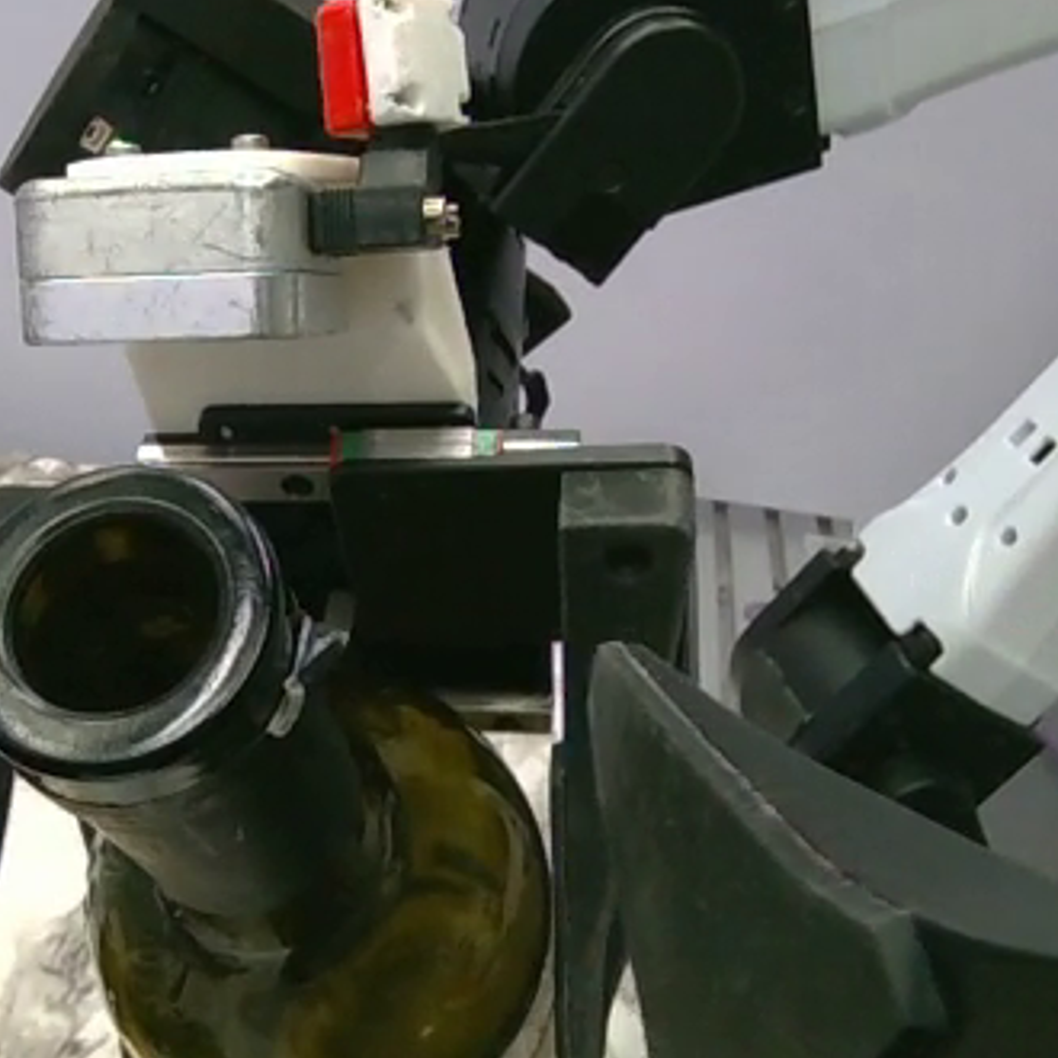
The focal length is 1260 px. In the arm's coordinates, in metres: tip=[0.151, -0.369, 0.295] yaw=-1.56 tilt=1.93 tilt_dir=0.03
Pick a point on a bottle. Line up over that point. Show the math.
Bottle: pixel (319, 886)
Going straight down, the gripper lands at: (293, 966)
Gap right in the picture ≈ 0.003 m
Gap up in the picture ≈ -0.010 m (measured in the arm's xy plane; from this camera angle, the point appears above the landing spot)
Picture right, in the arm's axes = (cos(yaw), sin(yaw)) = (cos(-1.56), sin(-1.56)) = (0.011, -1.000)
Picture up, in the arm's axes = (-sin(yaw), cos(yaw)) = (1.000, 0.011)
Move = gap right × picture right + gap up × picture up = 0.003 × (0.011, -1.000) + (-0.010) × (1.000, 0.011) = (-0.010, -0.003) m
New position = tip + move = (0.151, -0.369) + (-0.010, -0.003) = (0.141, -0.372) m
Length of the move = √((-0.010)² + (-0.003)²) = 0.010 m
Lined up to begin with (within 0.02 m)? 0.010 < 0.02, so yes
